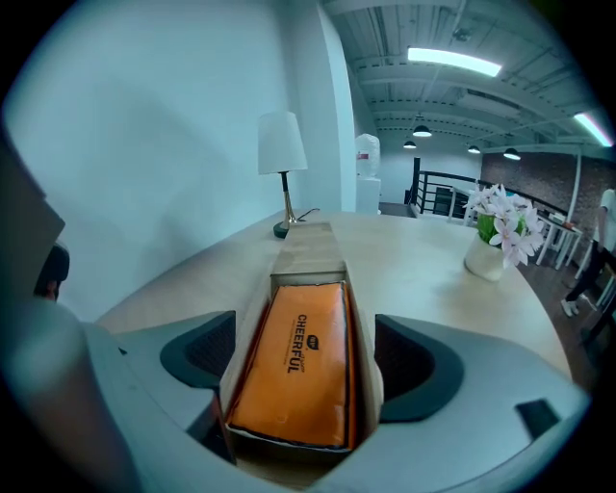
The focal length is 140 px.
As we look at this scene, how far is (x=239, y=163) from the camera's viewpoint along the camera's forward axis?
53.8cm

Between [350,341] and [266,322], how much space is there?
0.080 m

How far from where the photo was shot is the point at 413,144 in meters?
3.595

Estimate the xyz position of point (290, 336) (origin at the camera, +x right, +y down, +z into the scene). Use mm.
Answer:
(-15, 79, 111)

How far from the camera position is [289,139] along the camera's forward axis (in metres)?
0.350

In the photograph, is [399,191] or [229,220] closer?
[229,220]

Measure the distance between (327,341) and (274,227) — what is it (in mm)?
456

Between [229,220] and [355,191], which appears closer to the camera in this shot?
[229,220]

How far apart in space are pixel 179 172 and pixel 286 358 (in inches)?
22.63

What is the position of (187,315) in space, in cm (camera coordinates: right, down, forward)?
(-23.3, 13.9, 21.8)

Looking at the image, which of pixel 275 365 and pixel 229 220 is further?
pixel 229 220

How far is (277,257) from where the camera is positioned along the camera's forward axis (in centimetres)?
23.6

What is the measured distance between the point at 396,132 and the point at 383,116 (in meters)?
0.671

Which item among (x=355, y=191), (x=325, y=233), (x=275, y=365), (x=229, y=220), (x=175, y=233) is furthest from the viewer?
(x=355, y=191)

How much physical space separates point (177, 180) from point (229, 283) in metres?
0.388

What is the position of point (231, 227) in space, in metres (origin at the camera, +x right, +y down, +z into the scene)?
(-0.322, -0.069, 0.574)

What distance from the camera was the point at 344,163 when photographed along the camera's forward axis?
3.102 feet

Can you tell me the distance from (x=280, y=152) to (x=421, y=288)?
0.466 meters

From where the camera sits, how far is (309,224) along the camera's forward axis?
0.369 metres

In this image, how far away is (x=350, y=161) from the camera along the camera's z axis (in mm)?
1083

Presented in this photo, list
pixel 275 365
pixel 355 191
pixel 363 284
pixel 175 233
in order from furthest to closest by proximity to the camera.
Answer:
pixel 355 191 → pixel 175 233 → pixel 363 284 → pixel 275 365

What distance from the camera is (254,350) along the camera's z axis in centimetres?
10.3

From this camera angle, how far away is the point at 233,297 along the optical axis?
0.861ft
